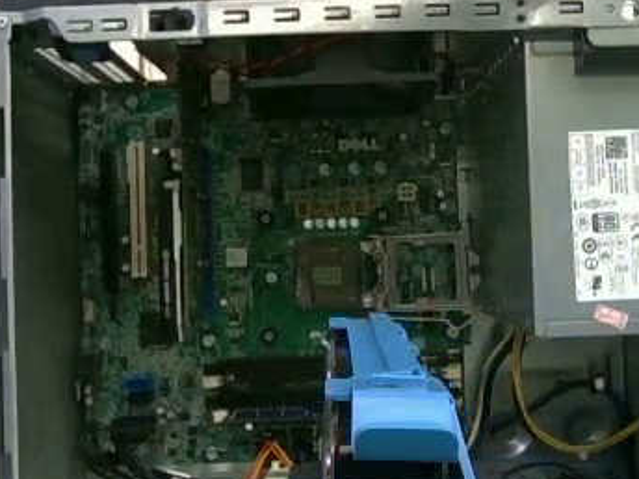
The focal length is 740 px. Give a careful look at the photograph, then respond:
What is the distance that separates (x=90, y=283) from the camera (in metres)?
0.476

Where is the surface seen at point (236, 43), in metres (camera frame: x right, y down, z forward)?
(-0.037, -0.089, 0.332)

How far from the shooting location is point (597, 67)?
33.2cm

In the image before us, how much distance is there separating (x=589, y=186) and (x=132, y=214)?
0.889 feet

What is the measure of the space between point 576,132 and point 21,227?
0.266 metres

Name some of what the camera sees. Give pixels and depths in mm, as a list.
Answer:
- power supply [615, 210]: 331 mm

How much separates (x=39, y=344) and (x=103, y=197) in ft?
0.360

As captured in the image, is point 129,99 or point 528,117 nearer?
point 528,117

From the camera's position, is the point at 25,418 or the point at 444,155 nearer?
the point at 25,418

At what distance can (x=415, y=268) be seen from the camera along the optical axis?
469mm

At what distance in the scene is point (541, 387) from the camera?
48.0 cm

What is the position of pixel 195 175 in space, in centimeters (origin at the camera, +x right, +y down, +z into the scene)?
(-7.2, -3.8, 43.2)

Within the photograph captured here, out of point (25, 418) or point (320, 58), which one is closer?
point (320, 58)

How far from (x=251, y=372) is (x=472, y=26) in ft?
0.840

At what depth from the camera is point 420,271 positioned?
1.537 feet

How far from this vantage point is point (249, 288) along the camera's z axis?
474mm

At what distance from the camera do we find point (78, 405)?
18.29 inches

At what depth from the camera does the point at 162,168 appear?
0.470 m
